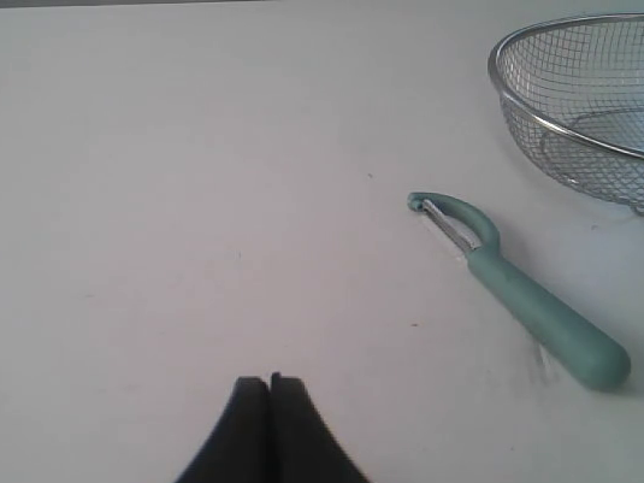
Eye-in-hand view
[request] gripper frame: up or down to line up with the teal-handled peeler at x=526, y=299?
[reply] Down
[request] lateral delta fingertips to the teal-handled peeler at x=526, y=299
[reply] 12.9 centimeters to the right
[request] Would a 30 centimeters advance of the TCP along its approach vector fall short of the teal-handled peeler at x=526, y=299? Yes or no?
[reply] No
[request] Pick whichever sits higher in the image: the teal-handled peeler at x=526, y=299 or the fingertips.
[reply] The teal-handled peeler at x=526, y=299
